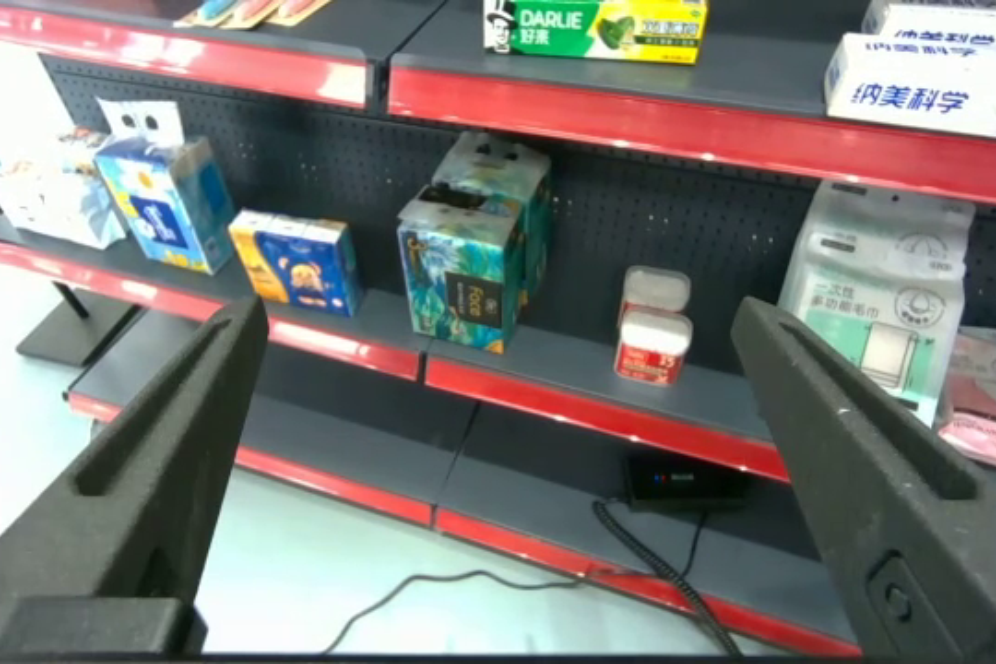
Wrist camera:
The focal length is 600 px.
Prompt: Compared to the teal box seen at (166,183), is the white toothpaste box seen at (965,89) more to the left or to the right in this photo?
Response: right

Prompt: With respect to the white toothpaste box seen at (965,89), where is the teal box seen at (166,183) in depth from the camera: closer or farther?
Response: farther

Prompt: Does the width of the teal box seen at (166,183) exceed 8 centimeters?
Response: yes

